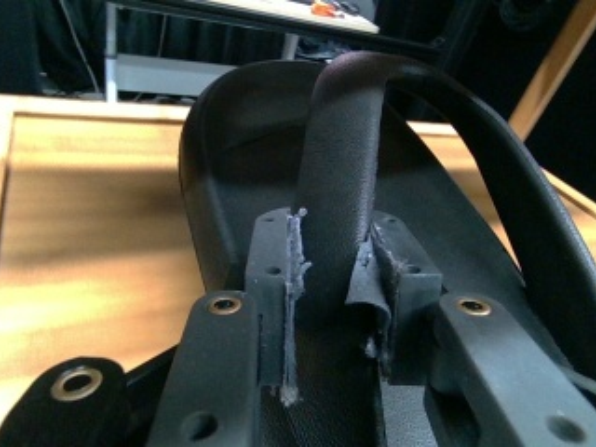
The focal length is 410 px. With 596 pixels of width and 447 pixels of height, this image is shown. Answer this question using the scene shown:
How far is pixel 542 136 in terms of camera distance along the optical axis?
48.95 inches

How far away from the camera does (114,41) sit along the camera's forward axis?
1.441 meters

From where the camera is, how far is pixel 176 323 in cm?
15.8

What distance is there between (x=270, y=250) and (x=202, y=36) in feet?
7.009

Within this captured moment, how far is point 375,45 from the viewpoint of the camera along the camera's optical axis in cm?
132.4

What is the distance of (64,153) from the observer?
8.87 inches

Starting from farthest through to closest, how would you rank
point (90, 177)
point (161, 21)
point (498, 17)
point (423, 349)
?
point (161, 21)
point (498, 17)
point (90, 177)
point (423, 349)

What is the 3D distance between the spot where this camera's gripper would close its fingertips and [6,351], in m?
0.112

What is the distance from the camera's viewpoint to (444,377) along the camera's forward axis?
0.231 ft

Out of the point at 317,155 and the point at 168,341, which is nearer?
the point at 317,155

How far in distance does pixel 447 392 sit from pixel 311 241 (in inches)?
1.70

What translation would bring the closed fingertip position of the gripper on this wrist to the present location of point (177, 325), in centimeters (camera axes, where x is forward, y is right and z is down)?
(4.4, -5.5, 3.2)

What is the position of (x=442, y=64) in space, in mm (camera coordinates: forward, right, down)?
(1433, 510, -564)

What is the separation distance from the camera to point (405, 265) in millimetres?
81

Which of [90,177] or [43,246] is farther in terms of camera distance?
[90,177]

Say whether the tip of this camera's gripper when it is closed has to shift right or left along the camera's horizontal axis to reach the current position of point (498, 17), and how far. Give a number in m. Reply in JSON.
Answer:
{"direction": "right", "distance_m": 0.654}

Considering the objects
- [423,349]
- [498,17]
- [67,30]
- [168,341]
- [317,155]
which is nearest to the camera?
[423,349]

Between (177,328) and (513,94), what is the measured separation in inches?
58.16

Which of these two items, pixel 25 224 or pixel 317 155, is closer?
pixel 317 155

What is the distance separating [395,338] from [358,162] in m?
0.046

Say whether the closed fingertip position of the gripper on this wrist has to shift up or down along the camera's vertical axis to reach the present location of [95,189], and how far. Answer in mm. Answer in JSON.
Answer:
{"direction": "up", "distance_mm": 26}

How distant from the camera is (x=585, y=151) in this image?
1135mm

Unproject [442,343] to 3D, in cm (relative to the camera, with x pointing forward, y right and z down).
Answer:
(7.0, 2.5, 2.1)

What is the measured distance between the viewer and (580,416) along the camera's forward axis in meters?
0.050

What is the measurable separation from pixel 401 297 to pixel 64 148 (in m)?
0.224

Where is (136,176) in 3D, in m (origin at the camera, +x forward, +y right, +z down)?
(0.227, -0.091, -0.027)

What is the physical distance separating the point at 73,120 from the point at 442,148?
0.318 metres
